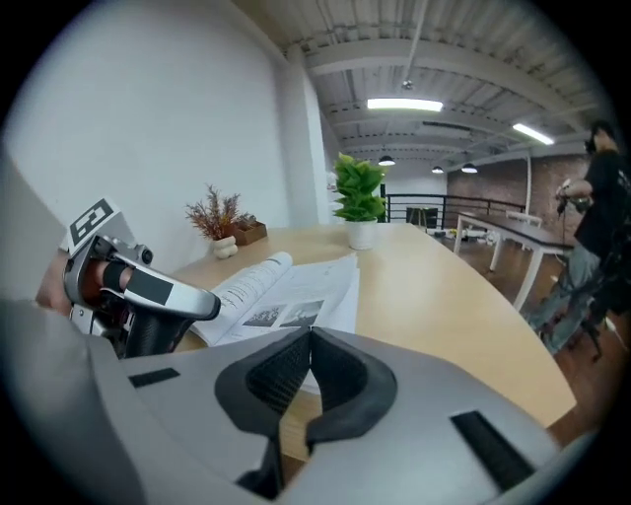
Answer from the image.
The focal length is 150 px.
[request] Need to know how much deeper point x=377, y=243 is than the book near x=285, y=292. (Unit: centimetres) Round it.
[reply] 25
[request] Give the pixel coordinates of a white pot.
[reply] x=362, y=236
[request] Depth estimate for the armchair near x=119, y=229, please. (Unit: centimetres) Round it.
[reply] Armchair not found.
